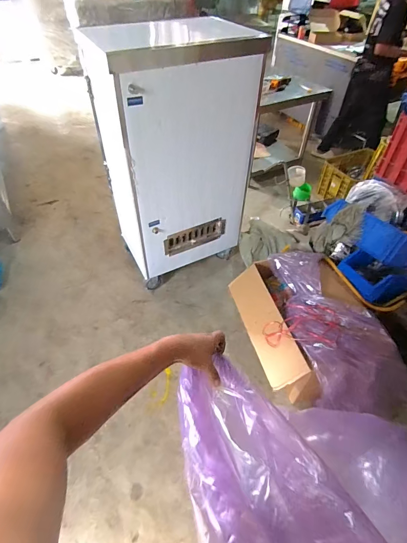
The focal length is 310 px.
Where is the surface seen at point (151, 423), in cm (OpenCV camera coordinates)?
(-23.3, 67.1, 145.4)

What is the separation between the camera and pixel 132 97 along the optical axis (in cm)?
107.4

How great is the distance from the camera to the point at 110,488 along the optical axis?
1297 mm

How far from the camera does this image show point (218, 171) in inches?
60.18

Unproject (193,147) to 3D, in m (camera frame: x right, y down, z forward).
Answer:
(-0.047, -0.574, 1.374)

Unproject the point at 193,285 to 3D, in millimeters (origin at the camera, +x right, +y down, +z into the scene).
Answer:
(-67, 80, 2026)

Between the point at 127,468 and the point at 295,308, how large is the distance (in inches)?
38.93

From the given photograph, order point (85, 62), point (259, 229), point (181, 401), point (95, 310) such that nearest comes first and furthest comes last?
point (181, 401)
point (85, 62)
point (95, 310)
point (259, 229)

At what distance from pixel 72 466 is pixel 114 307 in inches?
31.24

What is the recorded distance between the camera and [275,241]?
203.1 cm

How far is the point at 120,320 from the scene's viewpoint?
182.2cm

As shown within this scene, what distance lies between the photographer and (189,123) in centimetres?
128.3

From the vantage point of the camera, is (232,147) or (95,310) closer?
(232,147)

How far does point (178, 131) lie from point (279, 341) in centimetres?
102.1

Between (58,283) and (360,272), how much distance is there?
171.5 centimetres

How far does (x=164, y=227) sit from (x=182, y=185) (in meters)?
0.25

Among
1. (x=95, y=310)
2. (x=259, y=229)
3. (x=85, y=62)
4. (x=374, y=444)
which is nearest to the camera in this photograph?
(x=374, y=444)

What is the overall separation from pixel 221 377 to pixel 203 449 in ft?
0.44

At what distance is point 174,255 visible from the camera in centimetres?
180.0

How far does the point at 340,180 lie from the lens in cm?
245.2

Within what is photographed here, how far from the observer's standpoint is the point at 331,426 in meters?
1.16

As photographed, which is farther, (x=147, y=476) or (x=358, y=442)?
(x=147, y=476)

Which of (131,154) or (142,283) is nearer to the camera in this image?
(131,154)
